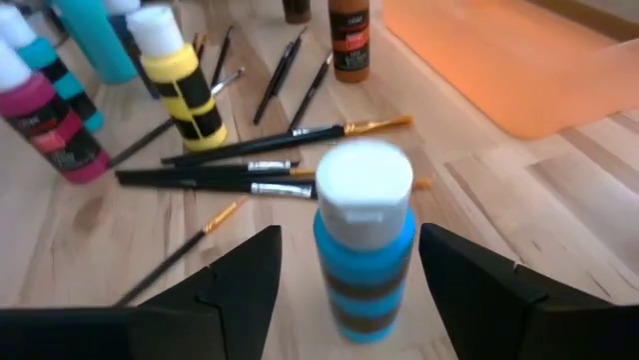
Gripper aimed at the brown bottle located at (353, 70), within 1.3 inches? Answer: nope
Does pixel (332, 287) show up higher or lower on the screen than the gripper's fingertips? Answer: lower
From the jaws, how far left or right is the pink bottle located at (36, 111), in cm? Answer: 19.3 centimetres to the left
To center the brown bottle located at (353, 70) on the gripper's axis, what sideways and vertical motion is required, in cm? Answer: 1.4 centimetres to the right, then 4.5 centimetres up
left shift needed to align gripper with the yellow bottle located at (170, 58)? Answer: yep
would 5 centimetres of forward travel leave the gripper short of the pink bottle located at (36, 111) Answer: yep
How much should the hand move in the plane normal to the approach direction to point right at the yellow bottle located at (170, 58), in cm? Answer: 10.9 centimetres to the left, then 5.6 centimetres up
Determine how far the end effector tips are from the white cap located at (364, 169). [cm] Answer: around 3.0 centimetres
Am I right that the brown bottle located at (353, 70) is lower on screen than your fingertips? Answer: nope
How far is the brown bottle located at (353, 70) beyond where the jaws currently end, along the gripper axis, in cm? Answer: around 21.1 centimetres
